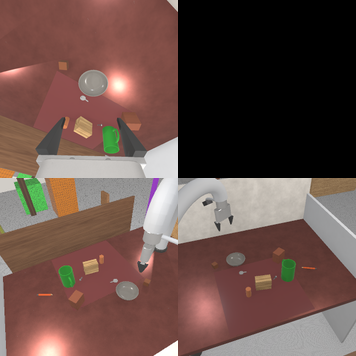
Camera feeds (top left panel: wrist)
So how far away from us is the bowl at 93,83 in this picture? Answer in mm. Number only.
372
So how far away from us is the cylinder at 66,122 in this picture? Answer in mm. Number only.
458
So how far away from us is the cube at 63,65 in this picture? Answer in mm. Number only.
315
